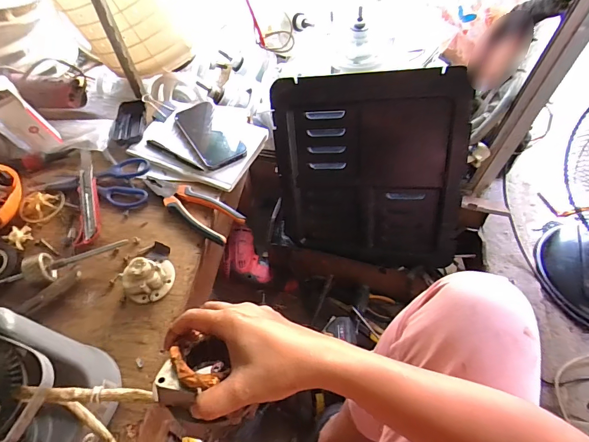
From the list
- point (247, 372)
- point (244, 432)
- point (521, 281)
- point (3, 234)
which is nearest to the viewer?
point (247, 372)

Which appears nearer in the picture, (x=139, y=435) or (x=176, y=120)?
(x=139, y=435)

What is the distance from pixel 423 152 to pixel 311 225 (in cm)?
27.0

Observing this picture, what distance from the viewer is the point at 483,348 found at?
0.36 metres

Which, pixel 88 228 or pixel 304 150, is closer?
pixel 88 228

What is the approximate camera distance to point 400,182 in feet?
2.25

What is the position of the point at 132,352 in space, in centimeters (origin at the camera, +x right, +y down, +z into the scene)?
(-21.4, 17.4, 48.4)

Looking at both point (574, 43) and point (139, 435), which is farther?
point (574, 43)

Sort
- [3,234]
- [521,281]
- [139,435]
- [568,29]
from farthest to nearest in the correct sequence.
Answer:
[521,281] → [3,234] → [568,29] → [139,435]

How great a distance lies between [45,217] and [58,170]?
10.6 cm

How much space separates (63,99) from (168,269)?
41.2cm

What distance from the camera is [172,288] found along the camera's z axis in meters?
0.53

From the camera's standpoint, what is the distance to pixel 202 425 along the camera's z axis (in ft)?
0.99

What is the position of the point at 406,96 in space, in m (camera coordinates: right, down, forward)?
(0.186, -0.207, 0.607)

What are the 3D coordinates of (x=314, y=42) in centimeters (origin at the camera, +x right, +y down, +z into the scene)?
(4.7, -43.2, 88.4)

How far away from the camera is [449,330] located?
0.37 m

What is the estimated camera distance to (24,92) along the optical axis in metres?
0.68

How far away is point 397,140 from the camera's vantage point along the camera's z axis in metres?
0.65

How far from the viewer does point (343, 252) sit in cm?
78.8

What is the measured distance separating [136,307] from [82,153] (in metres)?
0.31

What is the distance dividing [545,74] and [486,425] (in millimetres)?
519

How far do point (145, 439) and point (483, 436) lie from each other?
14.91 inches

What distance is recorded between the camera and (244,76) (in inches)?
34.84
